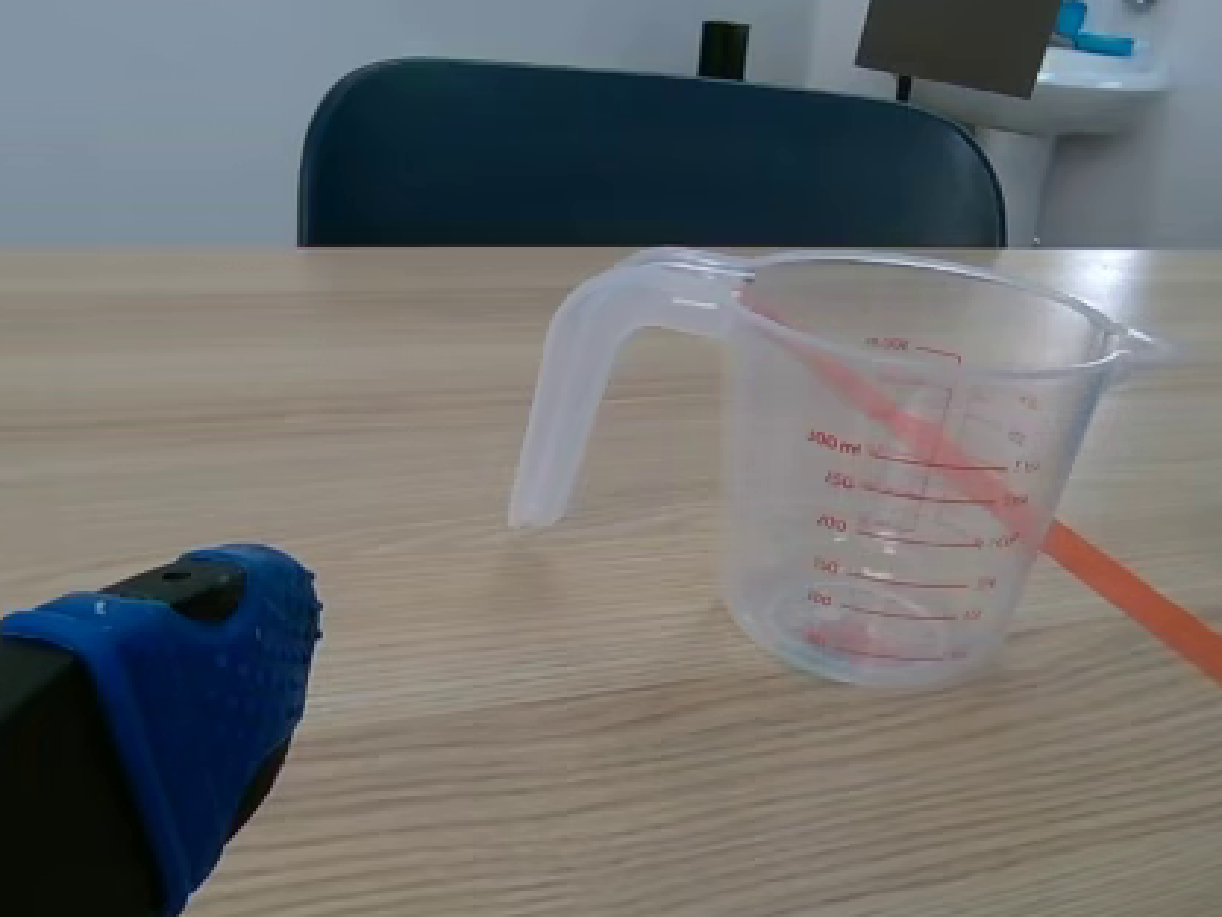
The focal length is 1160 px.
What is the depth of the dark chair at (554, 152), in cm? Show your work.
Actual span: about 42.6 cm
Edge pixels: (304, 152), (982, 152)
Span in the image = 982 - 304 = 678 px
Depth = focal length * actual span / span in the image = 1160 * 42.6 / 678 = 72.9 cm
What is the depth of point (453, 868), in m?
0.219
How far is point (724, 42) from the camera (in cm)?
182.2
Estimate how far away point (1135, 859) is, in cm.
24.2
